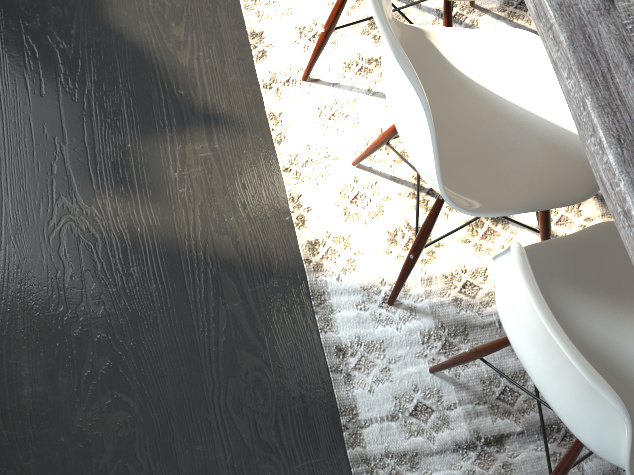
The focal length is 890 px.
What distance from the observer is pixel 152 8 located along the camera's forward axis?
2430mm

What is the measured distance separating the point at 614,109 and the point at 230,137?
1103mm

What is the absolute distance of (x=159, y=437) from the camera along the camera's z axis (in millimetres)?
1867

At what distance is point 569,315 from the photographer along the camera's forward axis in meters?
1.63

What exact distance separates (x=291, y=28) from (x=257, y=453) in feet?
3.81

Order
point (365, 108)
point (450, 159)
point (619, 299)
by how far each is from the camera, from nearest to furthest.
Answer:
point (619, 299), point (450, 159), point (365, 108)

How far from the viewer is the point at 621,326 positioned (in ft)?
5.34

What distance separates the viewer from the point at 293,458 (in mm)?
1865

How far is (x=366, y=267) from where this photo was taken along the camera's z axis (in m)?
2.09

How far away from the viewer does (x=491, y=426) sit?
6.31 feet

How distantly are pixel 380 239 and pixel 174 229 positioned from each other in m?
0.49

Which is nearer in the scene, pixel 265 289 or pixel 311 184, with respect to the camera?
pixel 265 289

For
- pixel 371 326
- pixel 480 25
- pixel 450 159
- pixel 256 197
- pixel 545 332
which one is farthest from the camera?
pixel 480 25

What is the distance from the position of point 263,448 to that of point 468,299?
0.59m

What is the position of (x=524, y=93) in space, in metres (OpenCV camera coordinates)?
(0.43, -0.30, 1.86)

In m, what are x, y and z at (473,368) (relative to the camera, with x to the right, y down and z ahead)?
(0.35, 0.30, 1.99)

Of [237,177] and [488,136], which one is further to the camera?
[237,177]

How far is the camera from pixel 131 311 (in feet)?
6.57

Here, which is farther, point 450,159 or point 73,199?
point 73,199

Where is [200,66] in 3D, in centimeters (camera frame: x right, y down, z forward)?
(-30, -45, 235)

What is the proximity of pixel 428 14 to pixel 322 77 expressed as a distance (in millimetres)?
376

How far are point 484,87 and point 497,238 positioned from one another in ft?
1.43

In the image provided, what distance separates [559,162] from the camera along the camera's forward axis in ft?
5.80
